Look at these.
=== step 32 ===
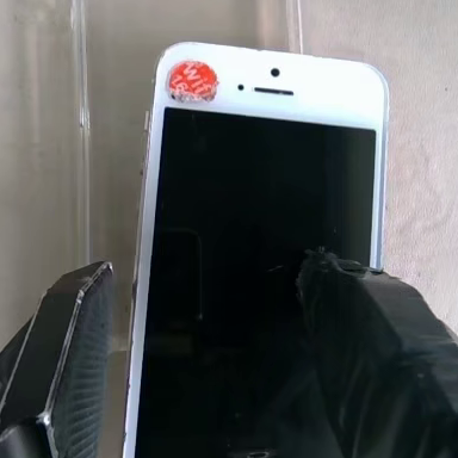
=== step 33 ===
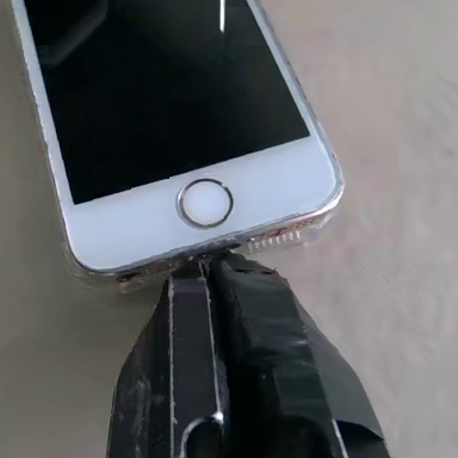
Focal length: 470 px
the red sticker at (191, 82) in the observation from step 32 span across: 0.4 inches
